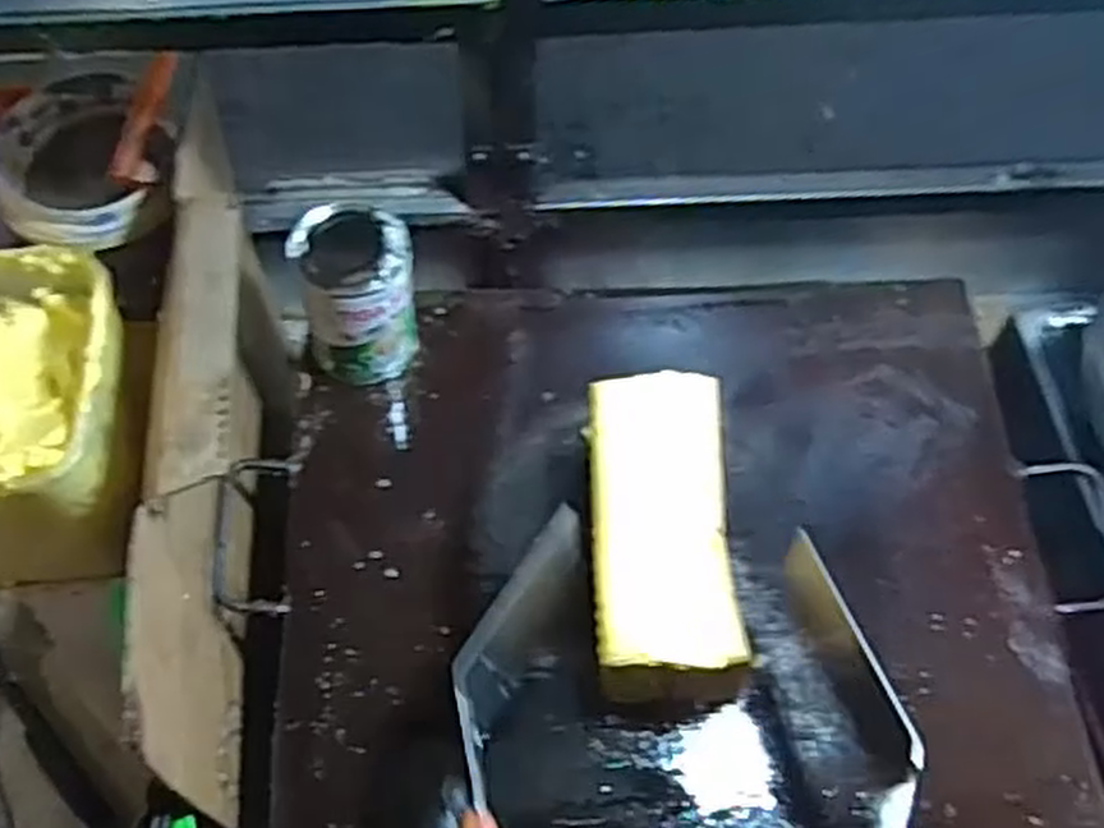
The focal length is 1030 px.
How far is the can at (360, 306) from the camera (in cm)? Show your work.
Opposite edges: (351, 203), (351, 385)
Physical span ≈ 12.1 cm
Span in the image = 385 - 203 = 182 px
Distance from the camera = focal length × physical span / span in the image = 1030 × 12.1 / 182 = 68.5 cm
